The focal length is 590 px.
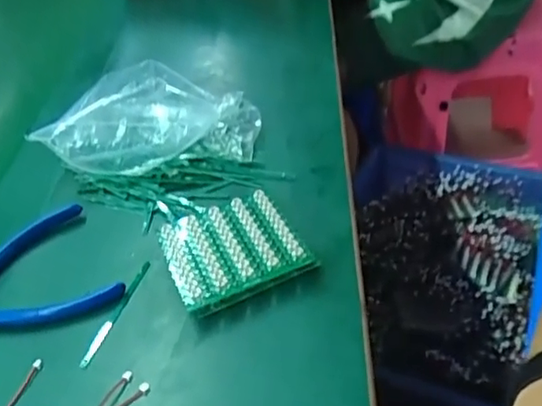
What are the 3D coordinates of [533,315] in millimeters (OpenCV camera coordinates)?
(397, 171, 889)

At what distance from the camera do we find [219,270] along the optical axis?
15.49 inches

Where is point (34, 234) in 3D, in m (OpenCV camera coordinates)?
(-0.182, 0.024, 0.465)

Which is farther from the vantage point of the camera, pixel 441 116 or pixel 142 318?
pixel 441 116

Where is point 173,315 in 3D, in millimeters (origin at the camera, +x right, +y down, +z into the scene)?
(-63, 73, 392)

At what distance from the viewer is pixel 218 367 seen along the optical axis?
363mm

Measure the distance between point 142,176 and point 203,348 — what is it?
175mm

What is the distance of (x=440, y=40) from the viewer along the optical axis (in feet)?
3.72

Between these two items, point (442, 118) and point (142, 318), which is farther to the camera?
point (442, 118)

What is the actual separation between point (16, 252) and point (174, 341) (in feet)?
0.53

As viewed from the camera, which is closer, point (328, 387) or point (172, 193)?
point (328, 387)

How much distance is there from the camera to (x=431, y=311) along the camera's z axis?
2.709ft

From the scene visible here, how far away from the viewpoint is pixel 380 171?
3.450 ft

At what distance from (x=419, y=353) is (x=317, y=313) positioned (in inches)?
19.31

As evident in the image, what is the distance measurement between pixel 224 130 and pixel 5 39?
97.2cm

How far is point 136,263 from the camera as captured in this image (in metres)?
0.44

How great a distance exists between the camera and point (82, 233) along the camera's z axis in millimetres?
474

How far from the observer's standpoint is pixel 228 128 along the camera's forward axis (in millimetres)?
526

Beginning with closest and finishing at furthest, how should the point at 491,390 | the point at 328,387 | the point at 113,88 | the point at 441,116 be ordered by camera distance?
the point at 328,387 → the point at 113,88 → the point at 491,390 → the point at 441,116

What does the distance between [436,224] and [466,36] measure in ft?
1.41

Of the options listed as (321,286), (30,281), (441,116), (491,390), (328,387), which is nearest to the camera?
(328,387)

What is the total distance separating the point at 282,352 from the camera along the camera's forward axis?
0.36m
